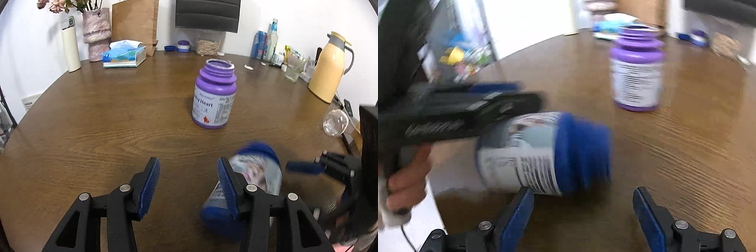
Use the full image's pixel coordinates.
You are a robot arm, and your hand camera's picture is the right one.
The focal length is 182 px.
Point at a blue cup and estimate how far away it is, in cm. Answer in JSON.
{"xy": [544, 153], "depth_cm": 11.2}
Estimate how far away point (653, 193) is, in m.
0.14
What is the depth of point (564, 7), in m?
0.57
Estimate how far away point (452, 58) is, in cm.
171.4
